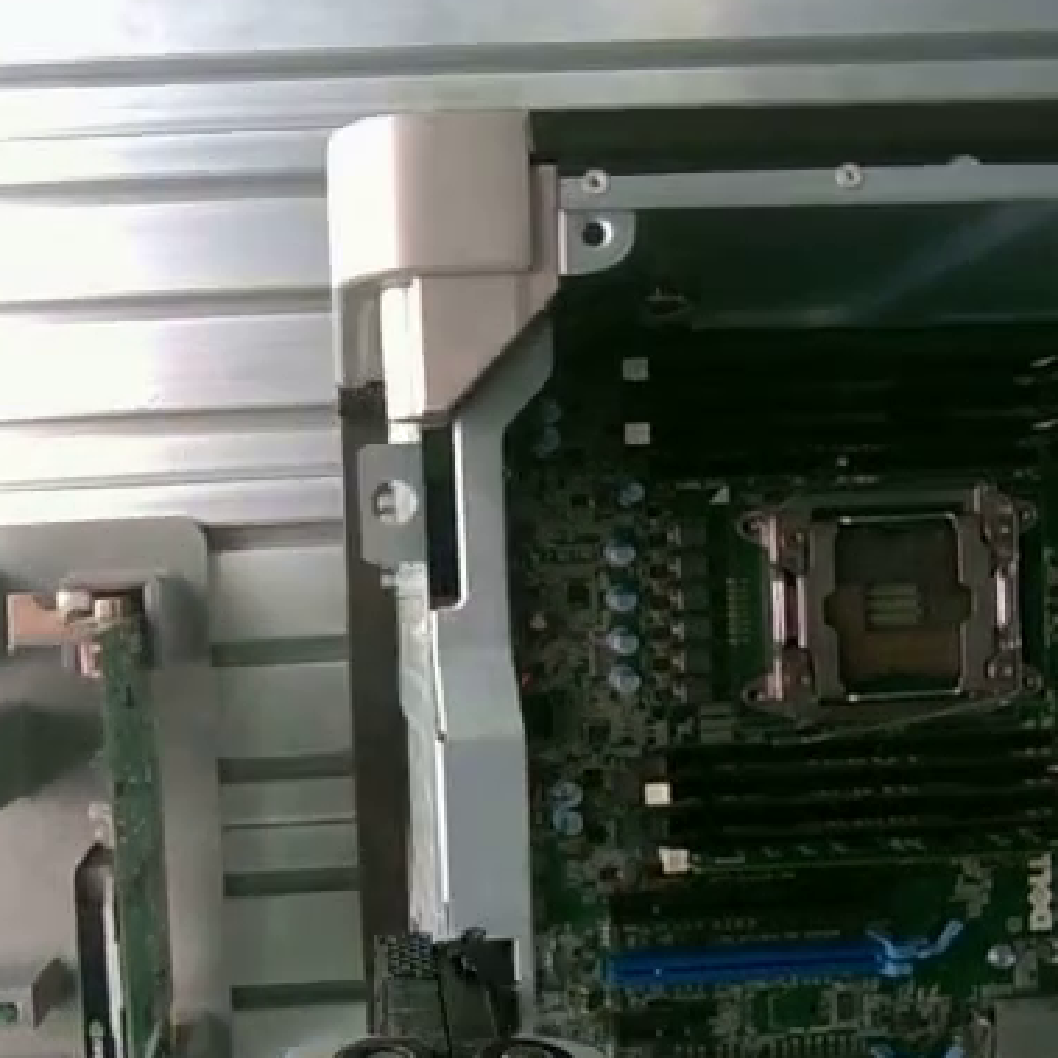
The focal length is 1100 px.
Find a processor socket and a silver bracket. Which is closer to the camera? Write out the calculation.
Processor socket: at (894, 582), depth ≈ 36.2 cm
Silver bracket: at (392, 475), depth ≈ 22.4 cm
Comparison: 22.4 < 36.2
Closer to the camera: silver bracket
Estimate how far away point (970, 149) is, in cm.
21.1
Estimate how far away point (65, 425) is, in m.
0.374
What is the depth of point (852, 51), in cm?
37.5
